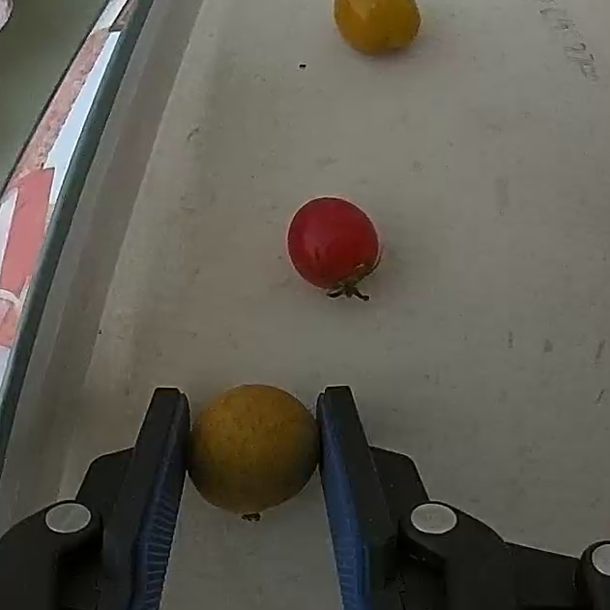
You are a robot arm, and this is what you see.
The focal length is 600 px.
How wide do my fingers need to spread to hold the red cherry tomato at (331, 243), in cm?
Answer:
Close to 2.1cm.
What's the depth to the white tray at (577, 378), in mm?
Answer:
Close to 127mm.
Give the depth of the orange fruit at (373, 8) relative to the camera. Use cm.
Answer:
That's 14.6cm.
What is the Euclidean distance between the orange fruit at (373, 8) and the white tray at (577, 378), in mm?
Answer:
I'd say 107mm.
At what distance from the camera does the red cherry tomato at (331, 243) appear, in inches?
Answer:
4.9in from the camera.
